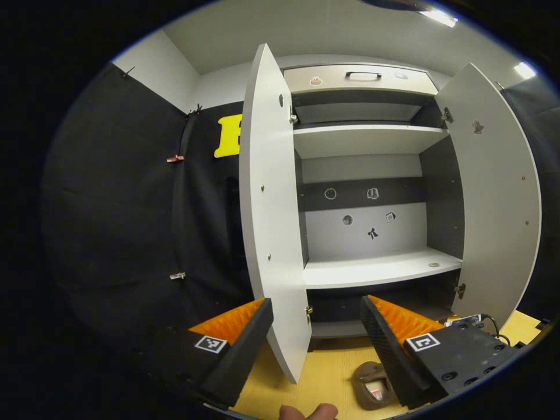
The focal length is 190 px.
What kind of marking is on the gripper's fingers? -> Each finger has a square black-and-white marker tag on it.
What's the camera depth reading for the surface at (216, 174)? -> 100.9 cm
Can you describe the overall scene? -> A white cabinet stands with both doors swung open, showing mostly empty shelves and a drawer at the top. Dark fabric-like panels cover the wall to the left, and the floor is a yellowish colour. The two fingers of a gripper with orange parts reach in from the bottom of the view.
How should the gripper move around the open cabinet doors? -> It should move slowly and keep clear of the door edges so it doesn't knock them or strain the hinges.
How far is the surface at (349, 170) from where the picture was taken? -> 68.4 cm
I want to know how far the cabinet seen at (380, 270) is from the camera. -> 43.9 cm
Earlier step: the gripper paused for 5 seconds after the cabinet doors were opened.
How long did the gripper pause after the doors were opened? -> It paused for 5 seconds.
